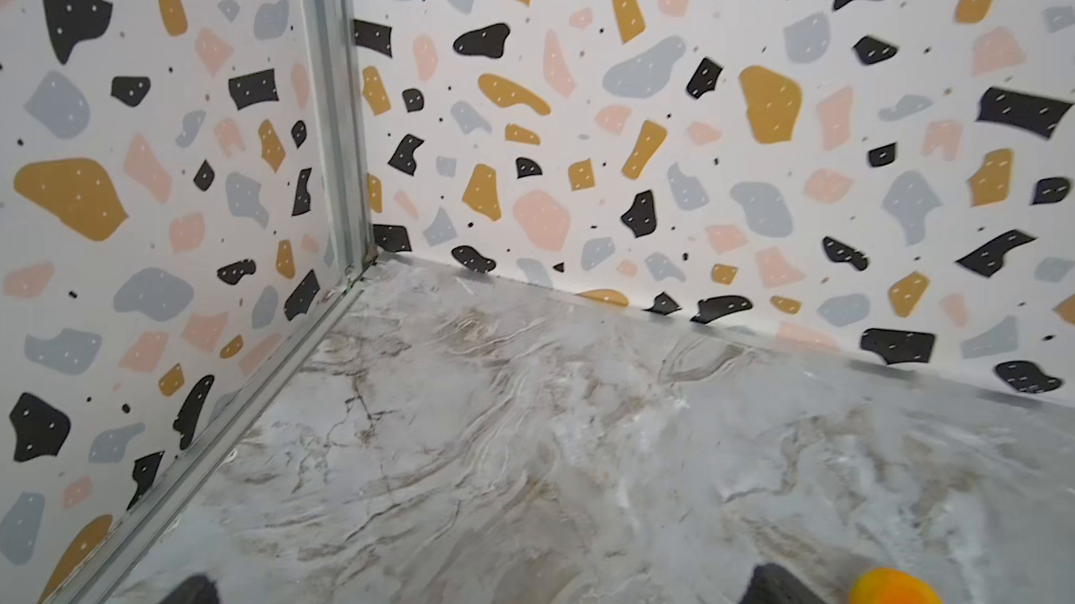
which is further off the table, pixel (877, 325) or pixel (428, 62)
Pixel (428, 62) is higher.
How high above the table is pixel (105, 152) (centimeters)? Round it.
Its height is 17 cm.
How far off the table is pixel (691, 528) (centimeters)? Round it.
Its height is 0 cm.
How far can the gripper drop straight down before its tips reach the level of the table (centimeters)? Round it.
The tips are 20 cm up.
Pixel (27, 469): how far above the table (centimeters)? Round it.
It's 4 cm up.
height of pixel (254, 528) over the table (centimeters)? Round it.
It's 0 cm up.
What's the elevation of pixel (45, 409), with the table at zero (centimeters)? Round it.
Its height is 6 cm.
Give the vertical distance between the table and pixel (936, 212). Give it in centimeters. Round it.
Its height is 12 cm.
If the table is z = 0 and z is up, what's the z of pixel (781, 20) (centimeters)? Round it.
Its height is 23 cm.
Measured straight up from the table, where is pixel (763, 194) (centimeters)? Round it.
It's 11 cm up.
